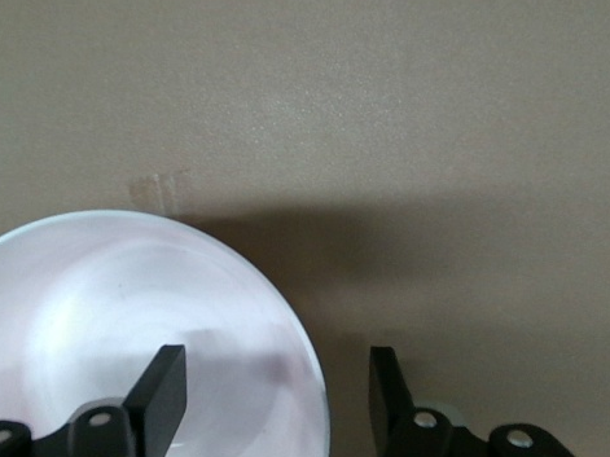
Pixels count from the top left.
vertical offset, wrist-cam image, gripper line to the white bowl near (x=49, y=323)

1.2 cm up.

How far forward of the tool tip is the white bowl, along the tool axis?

1.0 cm.

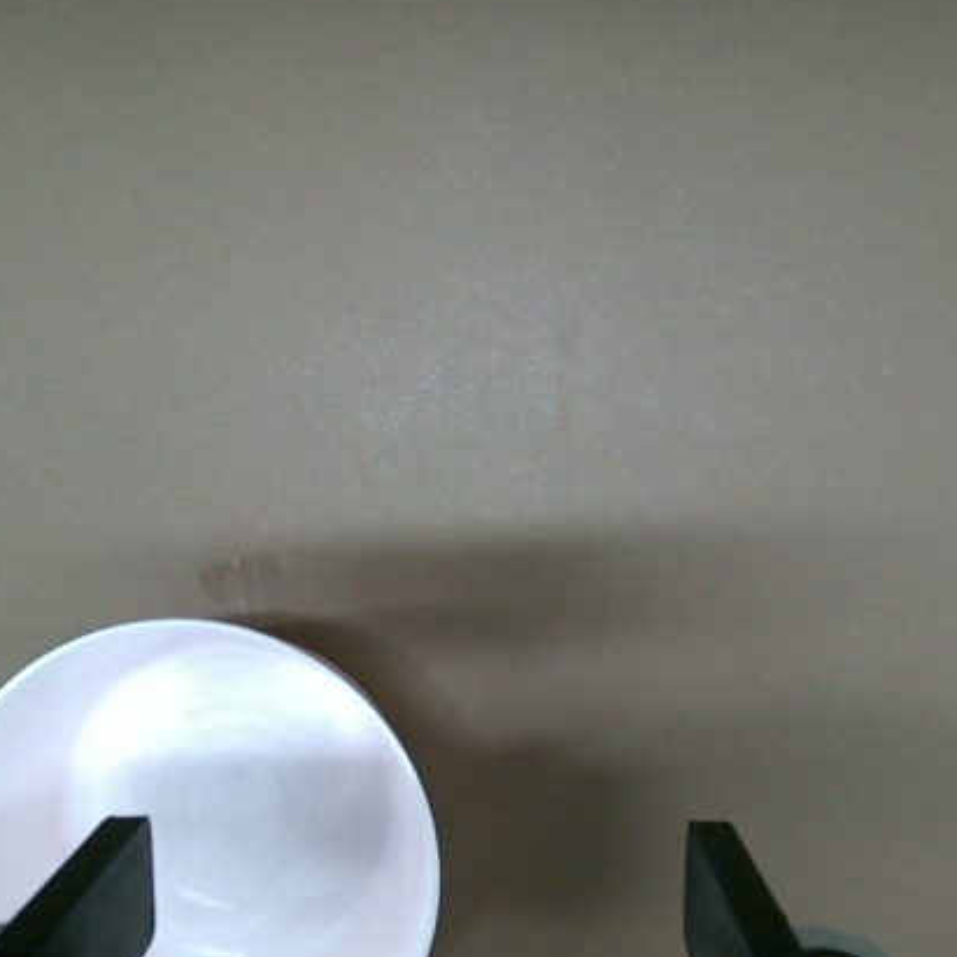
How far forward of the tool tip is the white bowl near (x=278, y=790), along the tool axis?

8.1 cm.

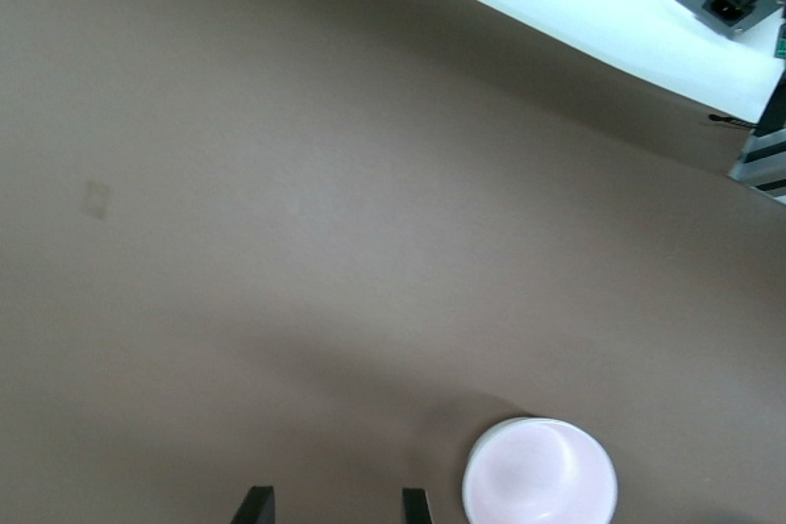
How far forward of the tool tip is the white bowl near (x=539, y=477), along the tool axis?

26.8 cm.

